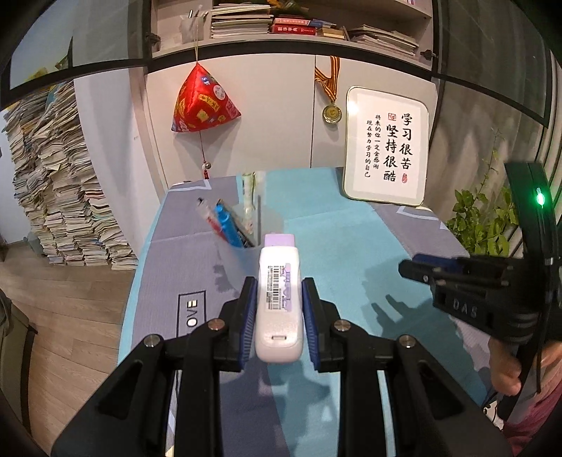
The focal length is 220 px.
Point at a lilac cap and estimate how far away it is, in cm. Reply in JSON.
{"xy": [272, 238], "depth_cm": 14.3}
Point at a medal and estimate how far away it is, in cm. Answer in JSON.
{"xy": [332, 113], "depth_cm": 60.0}
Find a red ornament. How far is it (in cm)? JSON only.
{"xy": [203, 105], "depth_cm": 42.2}
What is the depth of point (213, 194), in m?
0.434
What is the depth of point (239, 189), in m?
0.448
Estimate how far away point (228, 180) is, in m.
0.479
